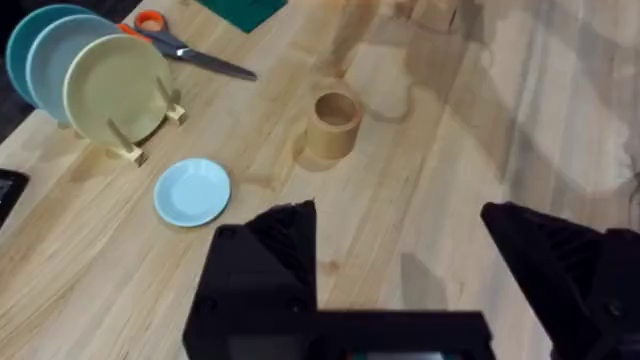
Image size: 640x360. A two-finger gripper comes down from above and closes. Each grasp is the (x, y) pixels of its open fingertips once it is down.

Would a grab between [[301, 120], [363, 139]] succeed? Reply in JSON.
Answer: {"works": true}

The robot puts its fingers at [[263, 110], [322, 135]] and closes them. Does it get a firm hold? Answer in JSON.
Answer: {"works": false, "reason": "finger_hits_object"}

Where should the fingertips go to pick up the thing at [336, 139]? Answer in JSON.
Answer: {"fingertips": [[298, 120], [367, 131]]}

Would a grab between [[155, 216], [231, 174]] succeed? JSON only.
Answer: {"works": true}

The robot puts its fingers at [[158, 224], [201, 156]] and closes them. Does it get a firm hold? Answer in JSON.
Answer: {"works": true}

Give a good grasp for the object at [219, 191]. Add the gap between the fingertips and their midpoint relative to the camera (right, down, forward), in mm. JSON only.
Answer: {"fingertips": [[155, 216], [231, 173]], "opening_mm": 90, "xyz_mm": [-132, 12, 392]}

